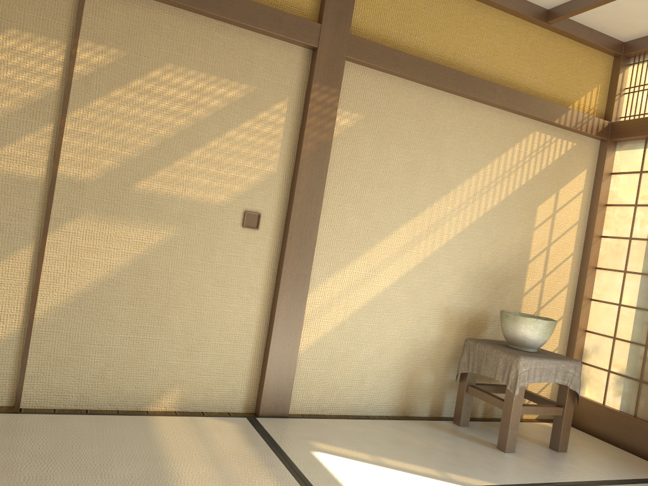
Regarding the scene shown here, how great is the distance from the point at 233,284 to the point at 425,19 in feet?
7.02

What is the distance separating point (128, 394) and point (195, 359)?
1.32 feet

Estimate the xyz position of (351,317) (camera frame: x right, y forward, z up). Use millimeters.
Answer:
(178, 3632, -481)

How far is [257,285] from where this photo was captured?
132 inches

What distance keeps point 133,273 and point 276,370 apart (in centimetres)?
101

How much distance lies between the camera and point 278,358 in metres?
3.36

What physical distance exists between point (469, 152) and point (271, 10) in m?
1.65

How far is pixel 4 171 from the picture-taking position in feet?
9.22

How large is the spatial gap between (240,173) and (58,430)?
5.34ft

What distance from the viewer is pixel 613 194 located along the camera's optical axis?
436 cm

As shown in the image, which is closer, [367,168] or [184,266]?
[184,266]

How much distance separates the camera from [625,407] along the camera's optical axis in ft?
13.2

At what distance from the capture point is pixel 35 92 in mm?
2841

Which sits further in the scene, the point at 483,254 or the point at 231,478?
the point at 483,254

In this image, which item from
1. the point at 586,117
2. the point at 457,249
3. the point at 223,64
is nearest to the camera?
the point at 223,64

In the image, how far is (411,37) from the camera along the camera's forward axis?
367 cm

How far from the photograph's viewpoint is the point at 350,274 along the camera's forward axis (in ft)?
11.8

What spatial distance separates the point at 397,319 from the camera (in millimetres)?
3777

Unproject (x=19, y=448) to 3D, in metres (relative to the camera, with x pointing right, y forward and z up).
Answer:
(-1.31, 2.41, -0.88)

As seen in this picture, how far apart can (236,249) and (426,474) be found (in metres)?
1.60

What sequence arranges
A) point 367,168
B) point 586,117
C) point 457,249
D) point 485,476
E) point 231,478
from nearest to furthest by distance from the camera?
point 231,478, point 485,476, point 367,168, point 457,249, point 586,117

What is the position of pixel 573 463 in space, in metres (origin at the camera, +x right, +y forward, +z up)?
(1.51, 3.39, -1.33)

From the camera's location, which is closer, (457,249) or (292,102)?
(292,102)
